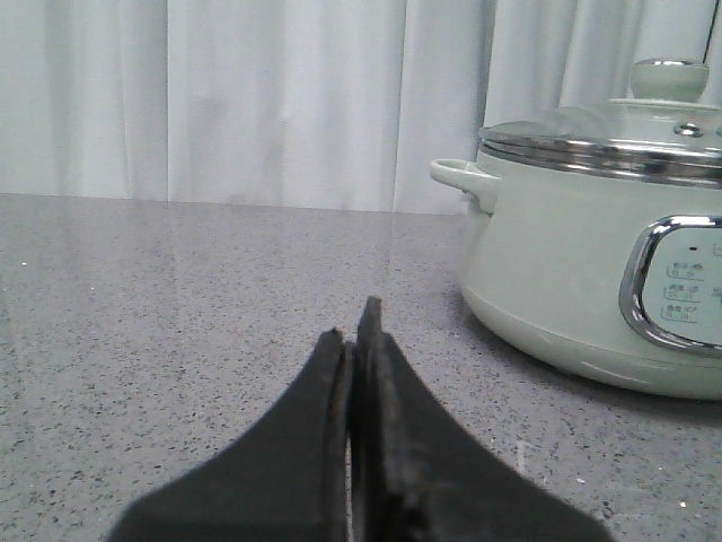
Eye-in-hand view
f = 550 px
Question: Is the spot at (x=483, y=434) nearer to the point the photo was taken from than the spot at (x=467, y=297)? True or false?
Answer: True

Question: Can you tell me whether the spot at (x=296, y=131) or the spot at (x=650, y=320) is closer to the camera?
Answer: The spot at (x=650, y=320)

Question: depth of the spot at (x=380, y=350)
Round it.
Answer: Around 0.11m

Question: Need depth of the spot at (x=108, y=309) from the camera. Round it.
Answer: Around 0.42m

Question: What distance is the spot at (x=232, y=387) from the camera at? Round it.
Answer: Around 0.32m

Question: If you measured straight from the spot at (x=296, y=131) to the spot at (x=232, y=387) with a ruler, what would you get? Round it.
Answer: Around 0.50m

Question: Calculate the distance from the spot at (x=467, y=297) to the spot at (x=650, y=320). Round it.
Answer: Around 0.13m

